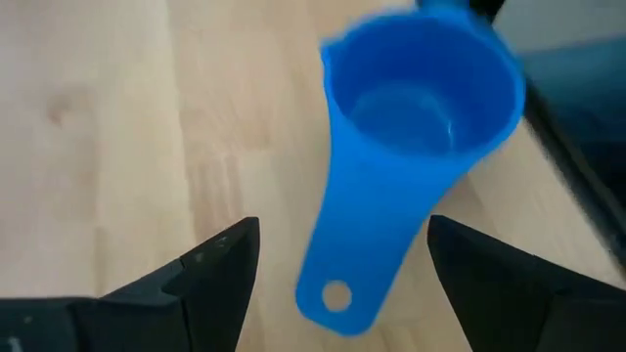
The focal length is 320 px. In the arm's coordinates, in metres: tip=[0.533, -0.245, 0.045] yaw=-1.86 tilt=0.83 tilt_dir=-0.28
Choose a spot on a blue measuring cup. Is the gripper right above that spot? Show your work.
Blue measuring cup: pixel (406, 176)
Going straight down, the gripper lands at: (344, 235)
Offset right in the picture ~ 0.021 m
Offset up in the picture ~ 0.019 m
Picture right, in the arm's axes = (cos(yaw), sin(yaw)) = (cos(-1.86), sin(-1.86)) = (-0.285, -0.958)
Picture up, in the arm's axes = (-sin(yaw), cos(yaw)) = (0.958, -0.285)
Move = offset right * picture right + offset up * picture up = 0.021 * (-0.285, -0.958) + 0.019 * (0.958, -0.285) = (0.012, -0.026) m
New position = tip + move = (0.533, -0.245) + (0.012, -0.026) = (0.545, -0.271) m
Distance to move = sqrt(0.012**2 + (-0.026)**2) = 0.029 m
Lined up (within 0.02 m)? 0.029 >= 0.02, so no
